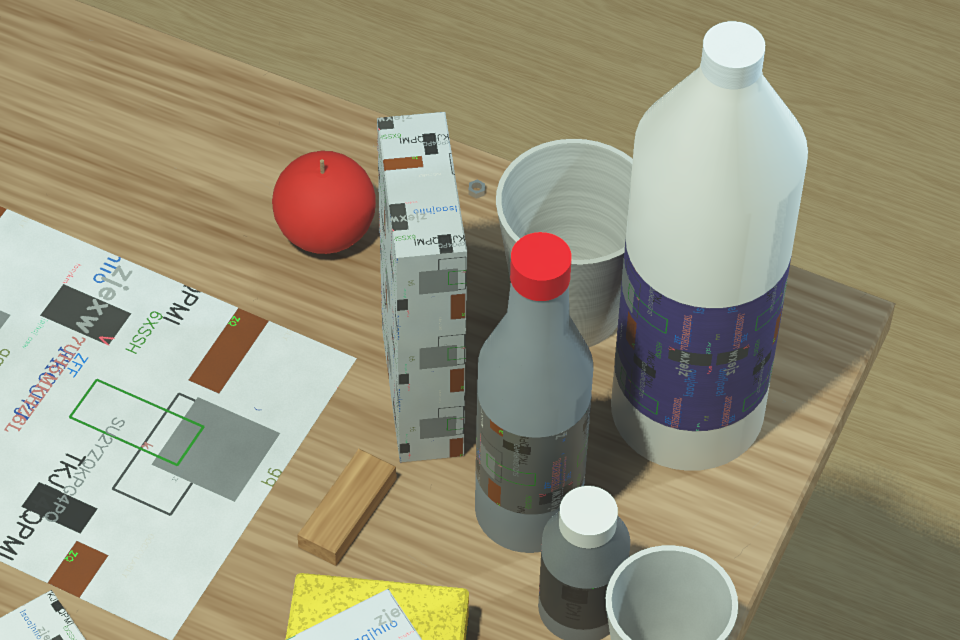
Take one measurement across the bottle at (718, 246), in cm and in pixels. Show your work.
Actual span ~ 8.5 cm
Opposite edges: (626, 237), (791, 254)
Span in pixels = sqrt((791 - 626)**2 + (254 - 237)**2) = 166 px
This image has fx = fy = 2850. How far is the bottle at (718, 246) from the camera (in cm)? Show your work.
Distance = focal length * actual span / span in pixels = 2850 * 8.5 / 166 = 145.9 cm
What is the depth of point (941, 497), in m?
2.69
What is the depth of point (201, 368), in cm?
164.2
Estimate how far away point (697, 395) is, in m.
1.54
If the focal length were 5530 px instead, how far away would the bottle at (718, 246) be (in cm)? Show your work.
Distance = focal length * actual span / span in pixels = 5530 * 8.5 / 166 = 283.2 cm
